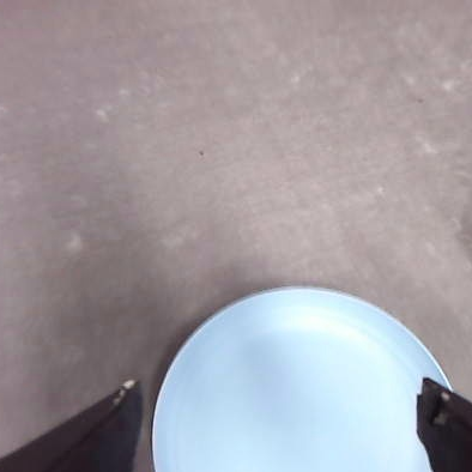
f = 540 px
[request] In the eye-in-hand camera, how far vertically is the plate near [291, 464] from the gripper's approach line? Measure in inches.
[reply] down by 6.3
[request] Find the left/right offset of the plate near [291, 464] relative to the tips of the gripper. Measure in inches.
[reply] right by 0.3
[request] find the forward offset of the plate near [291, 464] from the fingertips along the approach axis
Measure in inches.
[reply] 6.9
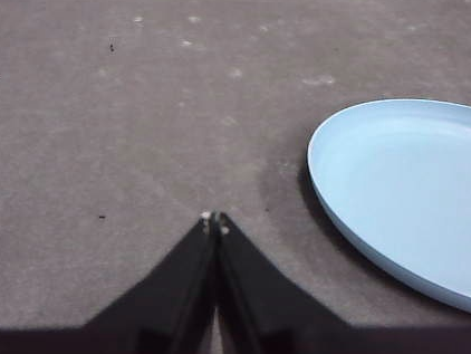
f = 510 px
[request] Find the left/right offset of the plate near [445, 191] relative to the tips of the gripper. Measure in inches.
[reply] right by 6.0
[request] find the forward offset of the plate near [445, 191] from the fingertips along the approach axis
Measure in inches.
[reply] 7.3
